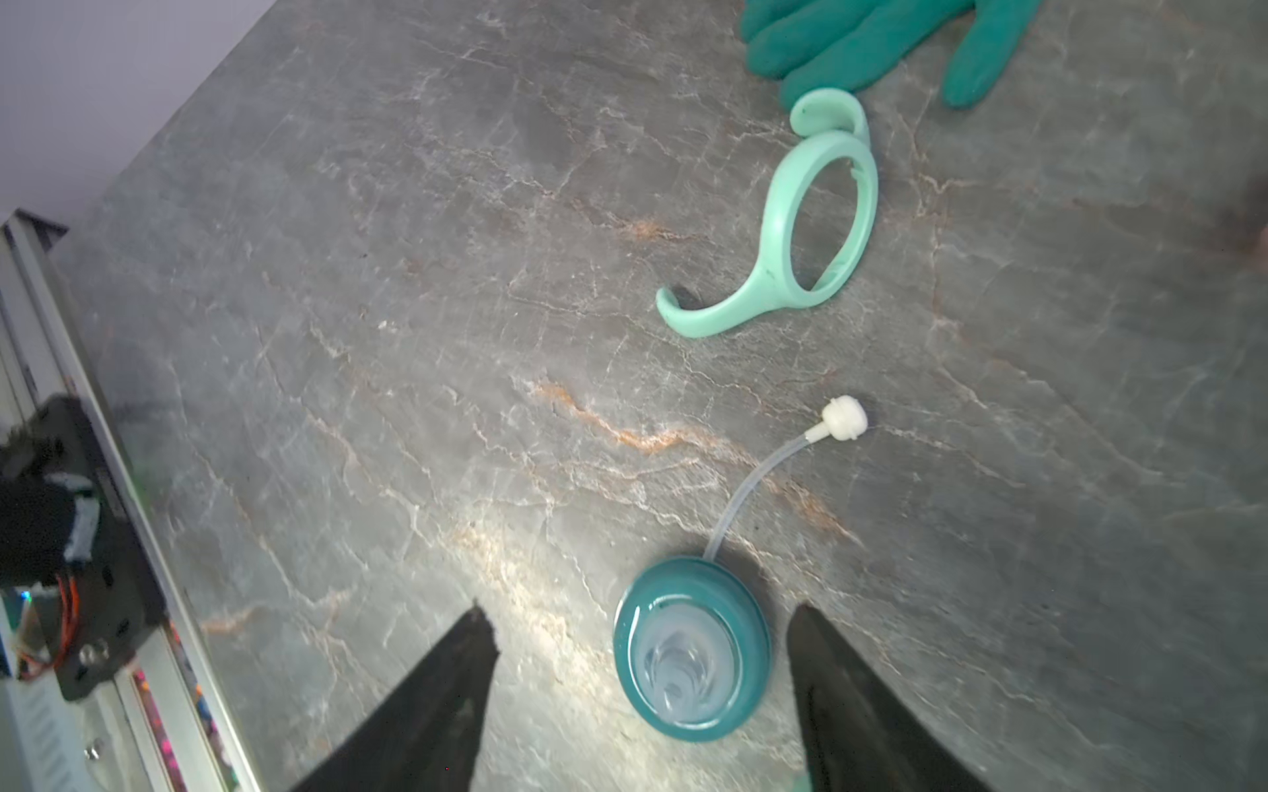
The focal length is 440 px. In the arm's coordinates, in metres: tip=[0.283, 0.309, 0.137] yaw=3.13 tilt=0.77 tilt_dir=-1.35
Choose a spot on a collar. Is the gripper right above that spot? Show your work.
Collar: at (690, 652)
Going straight down, the gripper lands at: (690, 581)
Error right in the image ≈ 0.000 m
Error up in the image ≈ -0.025 m
Image right, in the arm's axes = (cos(yaw), sin(yaw)) = (cos(3.13), sin(3.13)) = (-1.000, 0.012)
Image up, in the arm's axes = (-sin(yaw), cos(yaw)) = (-0.012, -1.000)
Move = error right × image right + error up × image up = 0.000 × (-1.000, 0.012) + (-0.025) × (-0.012, -1.000) = (0.000, 0.025) m
Target = tip + move = (0.283, 0.309) + (0.000, 0.025) = (0.283, 0.334) m
Length of the move = √(0.000² + 0.025²) = 0.025 m
Lined up (within 0.02 m)? 0.025 ≥ 0.02, so no
